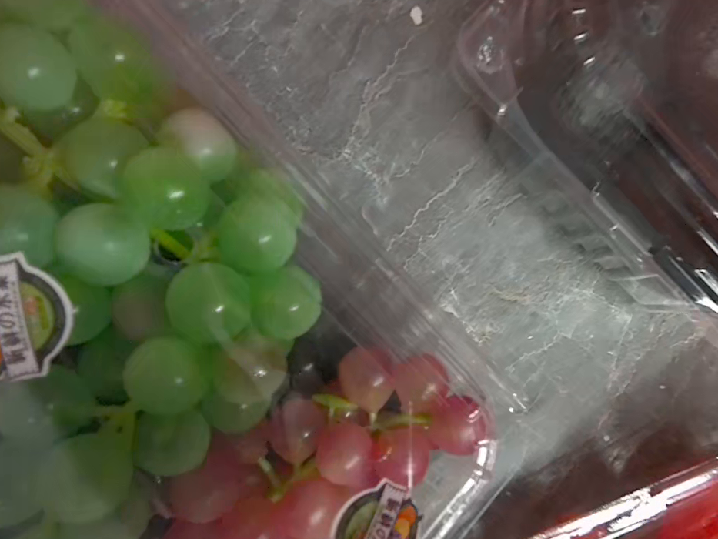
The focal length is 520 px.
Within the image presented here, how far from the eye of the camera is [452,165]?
23.6 cm

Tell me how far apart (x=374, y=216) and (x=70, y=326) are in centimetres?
12.5

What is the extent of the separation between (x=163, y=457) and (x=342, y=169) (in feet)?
0.420

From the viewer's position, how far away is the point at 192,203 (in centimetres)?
14.2

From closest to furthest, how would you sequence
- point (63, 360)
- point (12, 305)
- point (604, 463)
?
1. point (12, 305)
2. point (63, 360)
3. point (604, 463)

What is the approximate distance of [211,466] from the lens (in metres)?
0.156

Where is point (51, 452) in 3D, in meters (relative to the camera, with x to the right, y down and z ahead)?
(-0.068, 0.041, 0.140)

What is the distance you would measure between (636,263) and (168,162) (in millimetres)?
155

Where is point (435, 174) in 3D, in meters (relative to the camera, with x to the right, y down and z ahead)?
(0.036, -0.039, 0.235)

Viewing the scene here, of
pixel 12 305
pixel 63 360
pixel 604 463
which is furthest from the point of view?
pixel 604 463

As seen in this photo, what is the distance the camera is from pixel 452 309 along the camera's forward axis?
8.89 inches

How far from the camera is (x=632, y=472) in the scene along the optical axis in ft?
0.711

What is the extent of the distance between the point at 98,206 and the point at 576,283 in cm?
18.4

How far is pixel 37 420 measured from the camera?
142 millimetres

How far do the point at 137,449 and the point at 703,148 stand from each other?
0.184m

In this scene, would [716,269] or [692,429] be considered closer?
[716,269]

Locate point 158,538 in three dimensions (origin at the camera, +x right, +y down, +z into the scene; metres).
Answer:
(-0.053, 0.071, 0.157)

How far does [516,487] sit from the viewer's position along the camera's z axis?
8.44 inches

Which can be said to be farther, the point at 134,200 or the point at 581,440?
the point at 581,440

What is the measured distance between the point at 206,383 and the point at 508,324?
0.133m

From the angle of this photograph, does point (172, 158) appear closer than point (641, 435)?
Yes

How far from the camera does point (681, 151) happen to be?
15.0cm

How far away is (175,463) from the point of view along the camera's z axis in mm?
149
